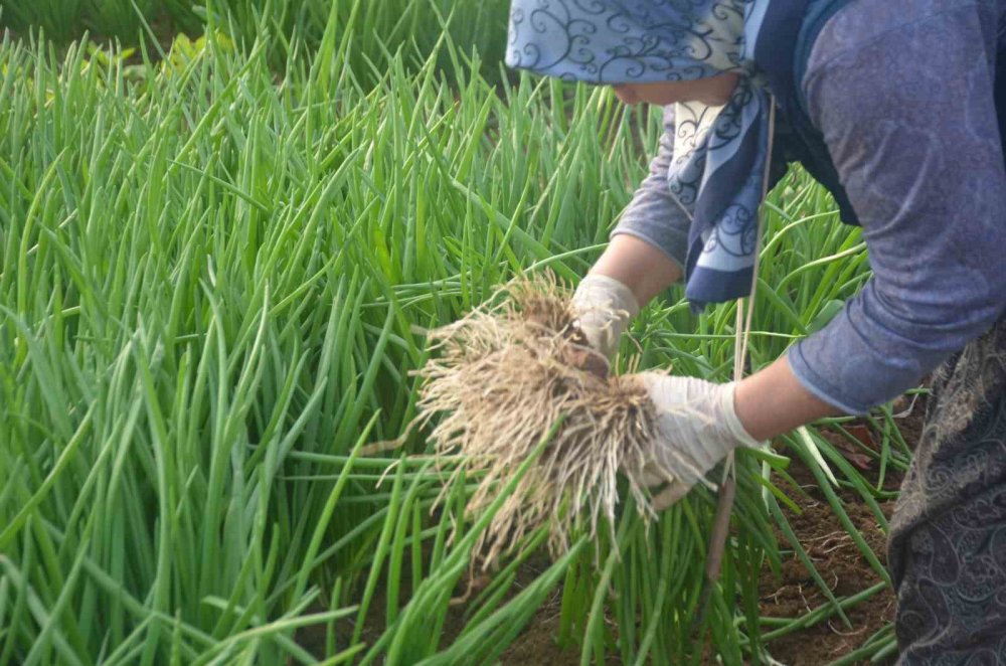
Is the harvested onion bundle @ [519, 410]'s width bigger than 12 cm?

yes

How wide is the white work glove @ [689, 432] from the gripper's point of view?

10 cm

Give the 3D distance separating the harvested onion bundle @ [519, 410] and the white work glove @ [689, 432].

13 cm

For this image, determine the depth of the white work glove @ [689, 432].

137 cm

